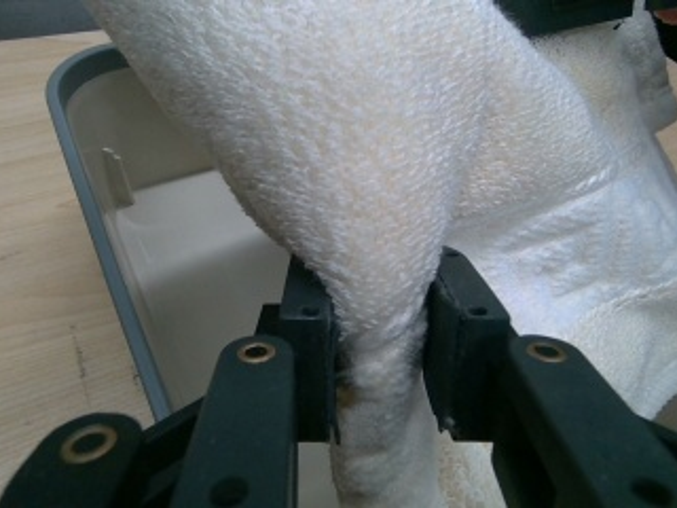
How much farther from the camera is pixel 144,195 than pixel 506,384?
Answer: 20.1 centimetres
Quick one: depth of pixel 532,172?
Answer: 11.4 centimetres
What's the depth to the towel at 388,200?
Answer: 8.3 centimetres
